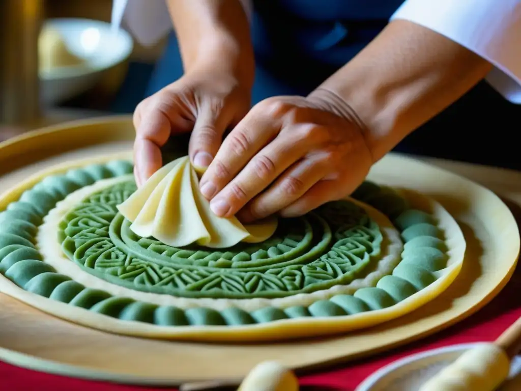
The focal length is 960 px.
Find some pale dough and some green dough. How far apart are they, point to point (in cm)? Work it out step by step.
Pale dough: pixel (182, 302), depth ≈ 71.7 cm
Green dough: pixel (223, 269), depth ≈ 75.9 cm
Difference across the image ≈ 3.6 cm
Depth difference = 75.9 - 71.7 = 4.2 cm
Straight-line distance = √(difference across the image² + depth difference²) = √(3.6² + 4.2²) = 5.5 cm
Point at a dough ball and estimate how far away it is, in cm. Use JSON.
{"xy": [55, 51], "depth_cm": 177.3}
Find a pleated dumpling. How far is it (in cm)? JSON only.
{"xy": [185, 213], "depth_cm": 80.3}
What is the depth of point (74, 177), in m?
0.913
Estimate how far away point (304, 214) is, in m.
0.847
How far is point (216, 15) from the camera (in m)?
1.015
